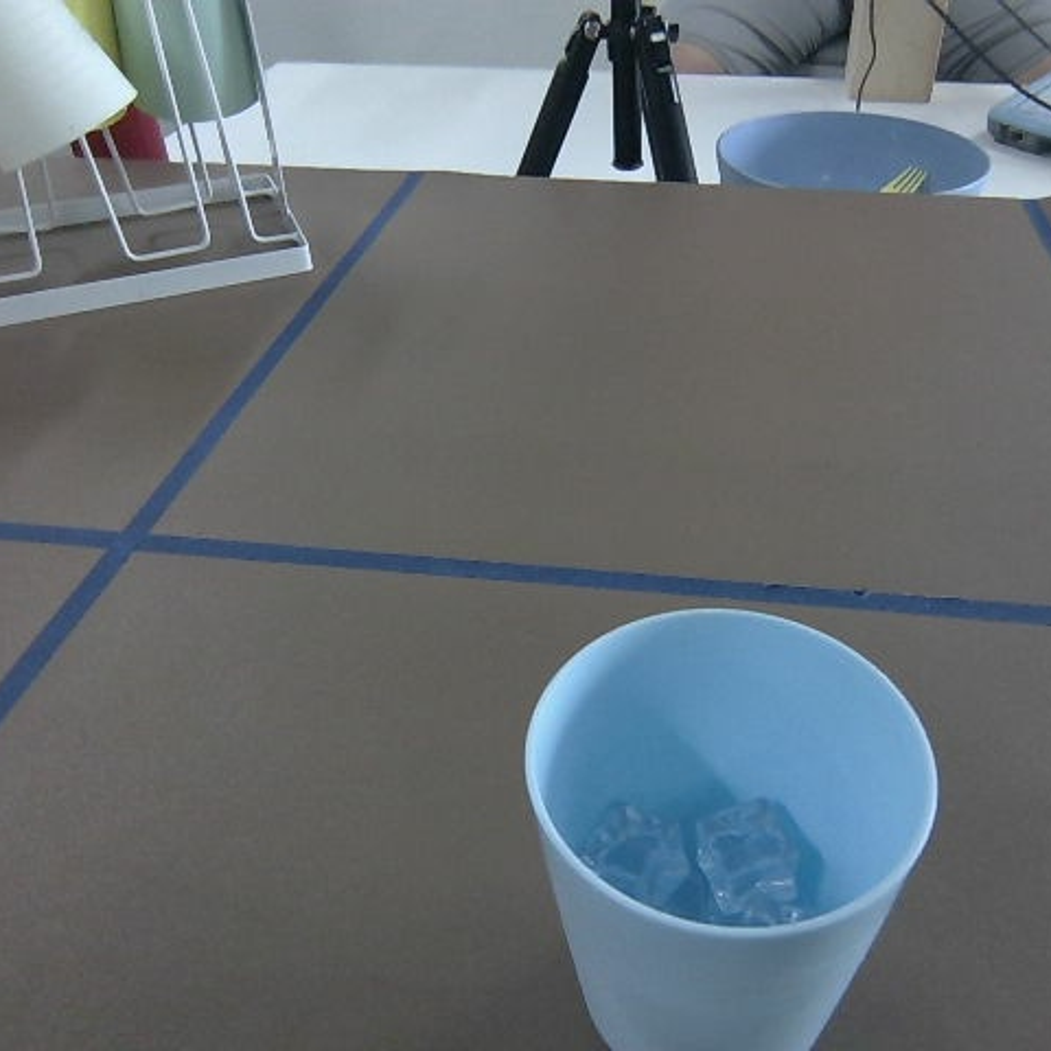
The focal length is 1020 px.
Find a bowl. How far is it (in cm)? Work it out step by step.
Pixel: (791, 152)
Opposite edges: (716, 145), (986, 157)
Span in the image = sqrt((986 - 716)**2 + (157 - 145)**2) = 270 px
True span ~ 19.7 cm
Depth = focal length * true span / span in the image = 1020 * 19.7 / 270 = 74.4 cm
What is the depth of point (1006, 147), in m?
1.039
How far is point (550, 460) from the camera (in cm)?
41.9
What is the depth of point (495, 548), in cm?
37.4
